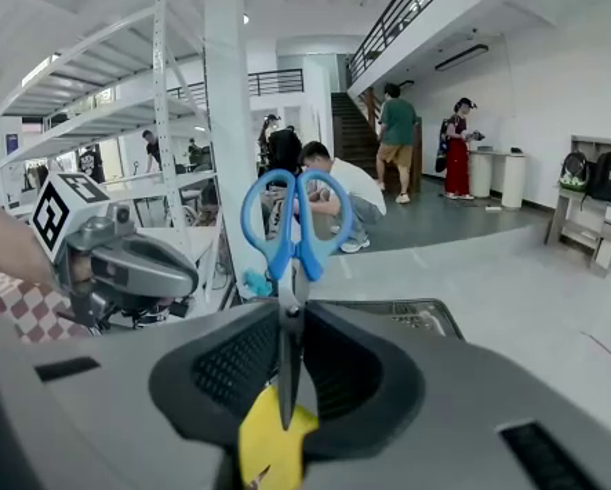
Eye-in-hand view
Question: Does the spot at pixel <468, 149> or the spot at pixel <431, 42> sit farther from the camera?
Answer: the spot at pixel <468, 149>

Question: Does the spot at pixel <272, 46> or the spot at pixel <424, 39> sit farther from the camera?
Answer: the spot at pixel <272, 46>

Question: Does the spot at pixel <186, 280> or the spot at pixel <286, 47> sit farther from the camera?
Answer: the spot at pixel <286, 47>

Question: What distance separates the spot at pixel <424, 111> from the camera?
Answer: 11.9 feet

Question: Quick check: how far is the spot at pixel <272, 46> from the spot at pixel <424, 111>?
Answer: 15.9 feet

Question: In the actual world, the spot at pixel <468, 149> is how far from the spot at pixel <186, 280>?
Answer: 13.3 feet

